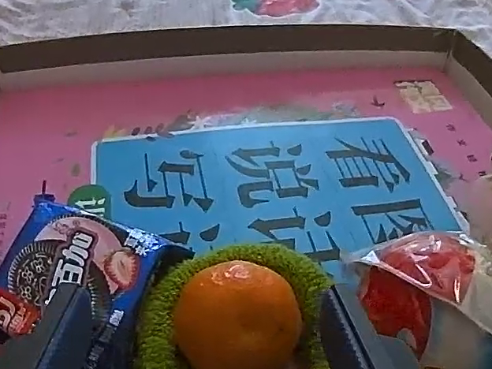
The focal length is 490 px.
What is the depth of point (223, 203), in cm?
21.4
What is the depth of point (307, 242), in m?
0.199
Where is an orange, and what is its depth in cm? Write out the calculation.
Position in the image: (237, 314)
Opposite edges: (178, 349), (297, 301)
Size in pixels = sqrt((297 - 178)^2 + (349 - 301)^2) = 128 px
Actual size: about 3.9 cm
Depth = focal length * actual size / size in pixels = 490 * 3.9 / 128 = 14.9 cm
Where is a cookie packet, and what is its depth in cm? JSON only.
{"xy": [61, 244], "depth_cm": 16.4}
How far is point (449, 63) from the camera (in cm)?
29.8
